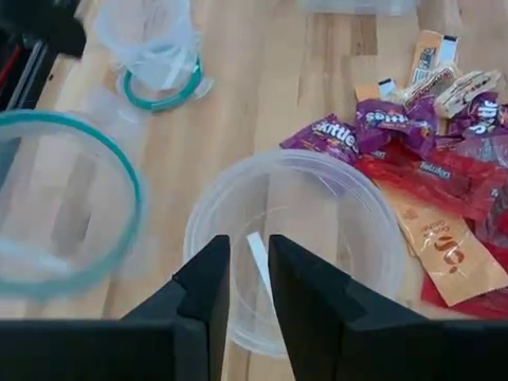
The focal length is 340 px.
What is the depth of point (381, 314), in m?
0.059
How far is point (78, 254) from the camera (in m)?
0.392
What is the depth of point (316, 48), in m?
0.457
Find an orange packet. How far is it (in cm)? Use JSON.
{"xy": [467, 274], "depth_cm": 28.6}
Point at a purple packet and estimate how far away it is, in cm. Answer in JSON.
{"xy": [326, 137], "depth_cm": 38.5}
